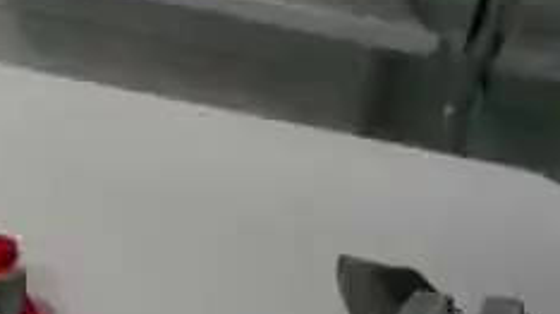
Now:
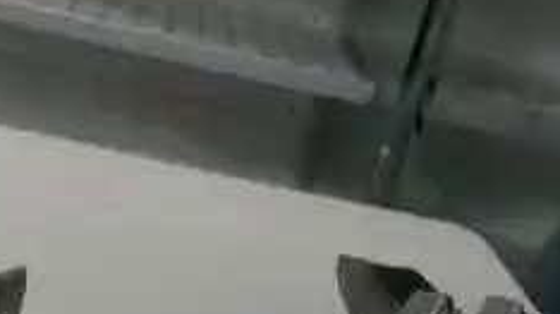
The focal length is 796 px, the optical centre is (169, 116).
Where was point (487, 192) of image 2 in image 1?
[557, 146]
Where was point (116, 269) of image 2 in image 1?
[172, 217]
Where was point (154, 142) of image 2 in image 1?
[211, 101]
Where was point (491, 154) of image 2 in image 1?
out of view
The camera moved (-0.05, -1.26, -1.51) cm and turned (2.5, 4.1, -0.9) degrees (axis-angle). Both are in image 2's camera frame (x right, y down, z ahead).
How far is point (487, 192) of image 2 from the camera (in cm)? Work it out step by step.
Same point in image 1: (557, 146)
Lens distortion: small
Corrected for the turn = (557, 146) rotated by (-2.5, -4.1, 0.9) degrees = (489, 185)
Parallax in y = 185 - 192 = -7 px, too small to triangulate
Estimated depth ≈ 132.1 cm
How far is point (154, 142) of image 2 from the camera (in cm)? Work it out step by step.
Same point in image 1: (211, 101)
Lens distortion: small
Corrected for the turn = (211, 101) rotated by (-2.5, -4.1, 0.9) degrees = (154, 136)
Parallax in y = 136 - 142 = -6 px, too small to triangulate
Estimated depth ≈ 172.7 cm
